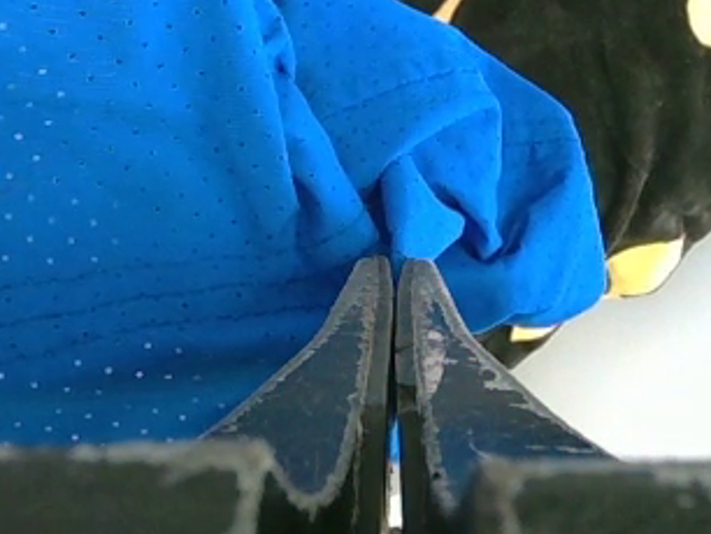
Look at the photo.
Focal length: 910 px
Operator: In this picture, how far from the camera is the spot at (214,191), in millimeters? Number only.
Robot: 153
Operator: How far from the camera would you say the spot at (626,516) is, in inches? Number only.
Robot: 1.3
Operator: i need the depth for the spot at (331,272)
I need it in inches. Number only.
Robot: 6.2
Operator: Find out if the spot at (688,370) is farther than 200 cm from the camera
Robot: No.
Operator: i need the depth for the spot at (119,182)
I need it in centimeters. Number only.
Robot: 15.0
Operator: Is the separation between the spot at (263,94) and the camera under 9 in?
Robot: Yes.
